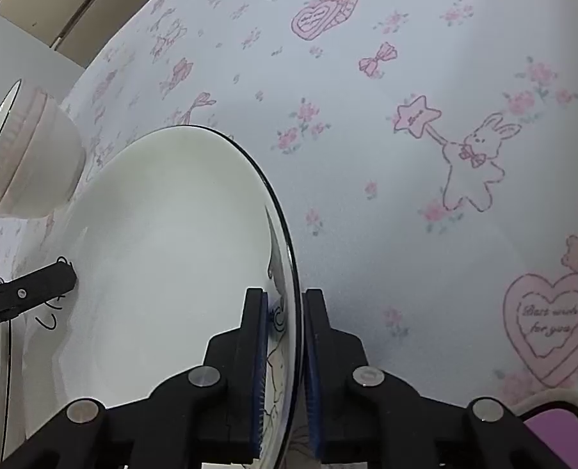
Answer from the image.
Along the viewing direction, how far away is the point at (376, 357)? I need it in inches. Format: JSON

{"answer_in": 4.5}

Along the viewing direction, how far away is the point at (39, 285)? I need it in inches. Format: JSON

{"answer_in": 7.3}

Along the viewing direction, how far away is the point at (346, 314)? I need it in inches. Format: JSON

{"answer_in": 4.9}

